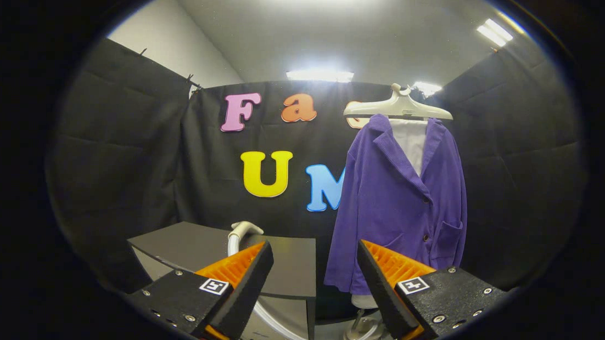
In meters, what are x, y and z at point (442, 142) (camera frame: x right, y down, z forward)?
(0.413, -0.092, 0.409)

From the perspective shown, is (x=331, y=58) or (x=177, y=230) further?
(x=331, y=58)

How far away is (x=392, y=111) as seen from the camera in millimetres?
479

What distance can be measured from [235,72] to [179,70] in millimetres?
1543

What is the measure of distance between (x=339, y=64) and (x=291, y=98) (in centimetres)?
214.6

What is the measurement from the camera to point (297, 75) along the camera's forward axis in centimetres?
292.0

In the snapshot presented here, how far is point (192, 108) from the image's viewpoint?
0.983 m

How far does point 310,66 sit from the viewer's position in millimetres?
2599

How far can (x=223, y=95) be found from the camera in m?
1.080

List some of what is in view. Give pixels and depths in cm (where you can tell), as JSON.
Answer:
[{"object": "white shirt", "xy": [411, 144], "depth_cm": 44.7}, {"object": "purple jacket", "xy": [397, 199], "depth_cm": 41.6}, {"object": "pale hanger", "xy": [397, 107]}, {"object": "dark-topped table", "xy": [189, 243], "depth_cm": 40.9}]

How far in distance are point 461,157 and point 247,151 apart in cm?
130.3

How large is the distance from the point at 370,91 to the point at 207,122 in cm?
115.5

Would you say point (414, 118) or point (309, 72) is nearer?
point (414, 118)

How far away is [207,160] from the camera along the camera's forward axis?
38.79 inches

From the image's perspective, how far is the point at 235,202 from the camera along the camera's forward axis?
0.995 m

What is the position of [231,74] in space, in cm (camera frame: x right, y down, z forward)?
(-116.3, -173.3, 232.4)

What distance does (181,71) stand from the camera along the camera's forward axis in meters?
1.202

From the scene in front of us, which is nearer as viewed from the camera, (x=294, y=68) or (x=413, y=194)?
(x=413, y=194)
